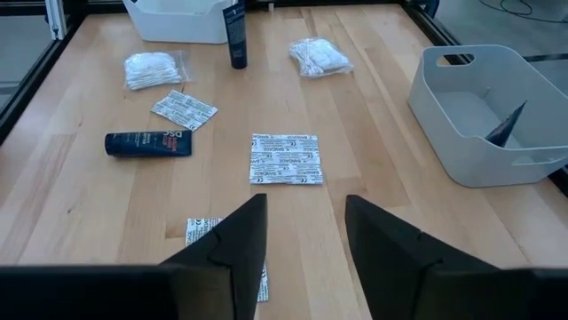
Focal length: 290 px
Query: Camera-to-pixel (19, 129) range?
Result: 403 mm
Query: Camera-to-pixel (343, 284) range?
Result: 280 mm
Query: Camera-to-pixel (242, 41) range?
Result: 471 mm
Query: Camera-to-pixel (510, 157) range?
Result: 308 mm
